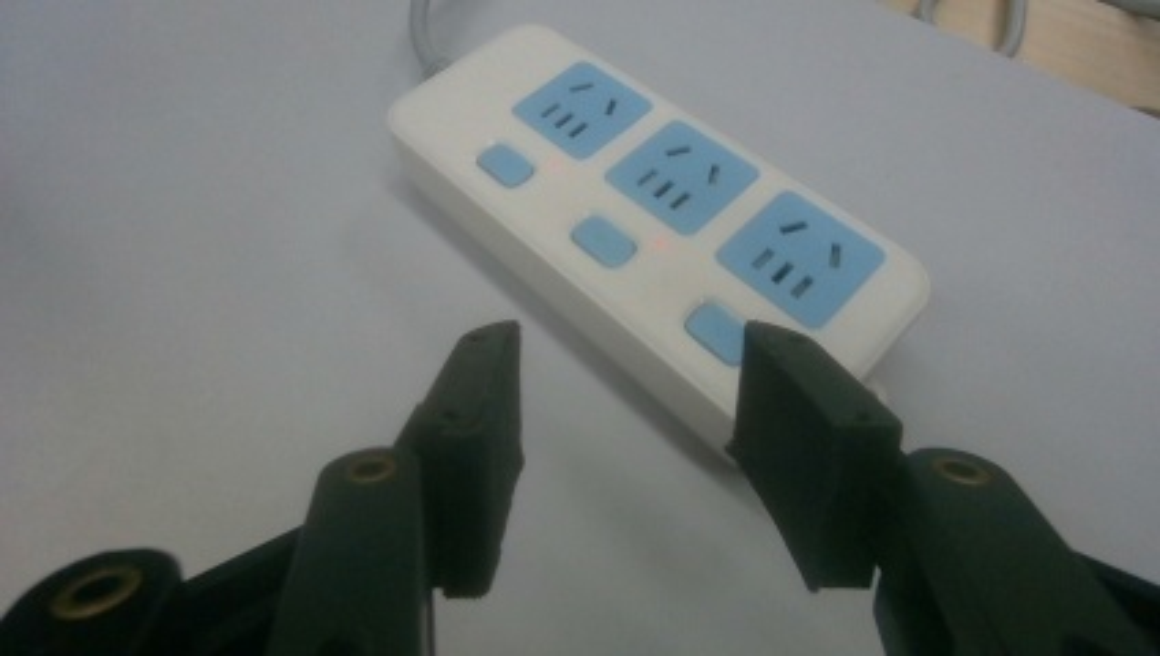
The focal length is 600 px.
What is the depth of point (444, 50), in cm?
25.6
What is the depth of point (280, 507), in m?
0.166
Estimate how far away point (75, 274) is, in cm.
20.7
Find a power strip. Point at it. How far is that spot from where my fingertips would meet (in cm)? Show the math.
Where the fingertips would meet: pixel (626, 362), depth ≈ 11.2 cm
Power strip: pixel (657, 247), depth ≈ 16.5 cm
Forward = object depth − fingertip depth = 16.5 − 11.2 = 5.3 cm
Right of the fingertips ≈ 1.3 cm
Down from the fingertips ≈ -2.9 cm
Straight-line distance = √(forward² + right² + down²) = √(5.3² + 1.3² + (-2.9)²) = 6.2 cm
